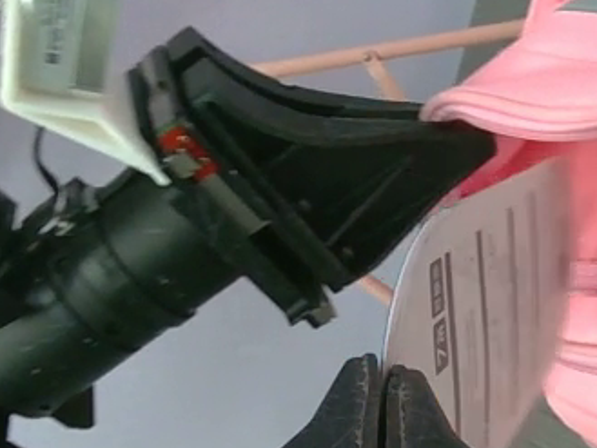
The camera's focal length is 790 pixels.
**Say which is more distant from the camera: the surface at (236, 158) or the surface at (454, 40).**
surface at (454, 40)

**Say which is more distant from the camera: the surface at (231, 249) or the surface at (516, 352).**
surface at (231, 249)

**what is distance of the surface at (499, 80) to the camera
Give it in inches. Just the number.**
10.6

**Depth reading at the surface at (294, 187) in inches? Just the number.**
11.1

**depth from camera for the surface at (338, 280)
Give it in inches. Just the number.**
11.9

